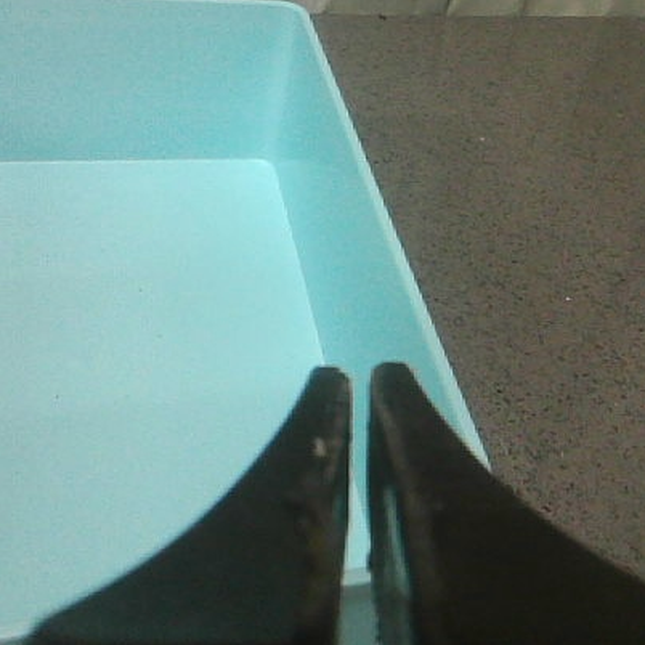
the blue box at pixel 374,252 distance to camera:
0.30 m
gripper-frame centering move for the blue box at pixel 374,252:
right by 0.01 m, down by 0.04 m
